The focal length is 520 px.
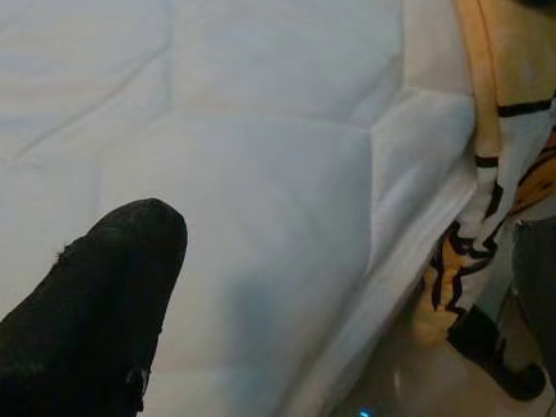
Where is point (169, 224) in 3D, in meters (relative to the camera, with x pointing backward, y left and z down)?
(-0.097, 0.020, 0.003)

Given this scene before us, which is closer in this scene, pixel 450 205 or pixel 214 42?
pixel 214 42

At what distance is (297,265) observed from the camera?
0.711 ft

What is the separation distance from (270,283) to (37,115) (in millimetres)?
118

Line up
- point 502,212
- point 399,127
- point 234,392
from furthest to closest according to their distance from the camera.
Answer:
point 502,212 → point 399,127 → point 234,392

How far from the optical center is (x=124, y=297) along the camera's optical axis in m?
0.08

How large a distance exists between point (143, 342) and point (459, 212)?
0.23m

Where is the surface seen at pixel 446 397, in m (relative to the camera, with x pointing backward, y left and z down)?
(-0.778, -0.253, 0.282)

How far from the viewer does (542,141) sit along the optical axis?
30.2cm

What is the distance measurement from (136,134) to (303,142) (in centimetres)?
6.9

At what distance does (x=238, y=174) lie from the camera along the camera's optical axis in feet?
0.70

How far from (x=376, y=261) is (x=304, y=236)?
4.3 centimetres

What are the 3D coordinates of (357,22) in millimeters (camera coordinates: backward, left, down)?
(-240, -37, -87)

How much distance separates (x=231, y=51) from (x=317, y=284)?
0.354 feet

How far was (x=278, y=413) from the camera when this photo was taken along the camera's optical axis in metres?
0.23

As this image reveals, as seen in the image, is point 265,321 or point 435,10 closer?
point 265,321

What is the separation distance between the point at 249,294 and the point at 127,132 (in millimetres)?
82

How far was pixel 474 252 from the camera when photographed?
31.2 centimetres

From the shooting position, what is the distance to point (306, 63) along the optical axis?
0.23 meters

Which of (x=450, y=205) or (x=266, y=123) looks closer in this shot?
(x=266, y=123)

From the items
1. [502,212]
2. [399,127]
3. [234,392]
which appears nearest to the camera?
[234,392]

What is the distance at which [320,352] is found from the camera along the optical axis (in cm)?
23.9

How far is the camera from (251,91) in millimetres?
224
